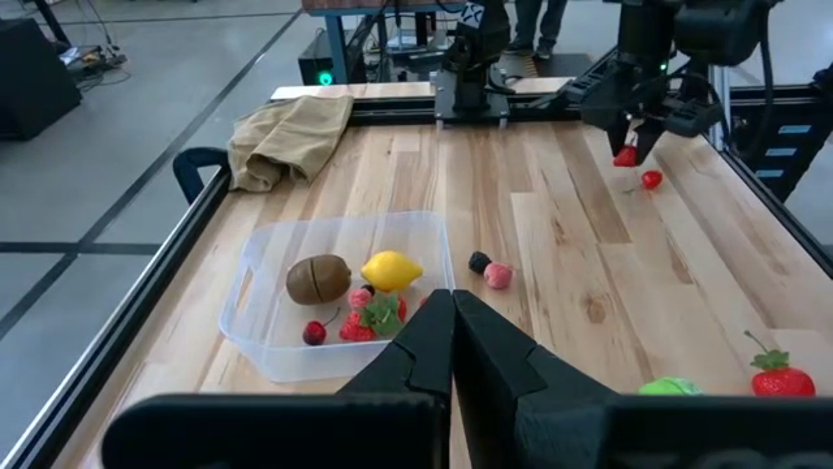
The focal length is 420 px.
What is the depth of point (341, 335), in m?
0.410
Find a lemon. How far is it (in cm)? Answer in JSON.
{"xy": [392, 271], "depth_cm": 42.7}
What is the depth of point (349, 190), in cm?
62.6
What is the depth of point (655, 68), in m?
0.474
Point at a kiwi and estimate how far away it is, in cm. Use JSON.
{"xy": [319, 276], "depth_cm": 42.6}
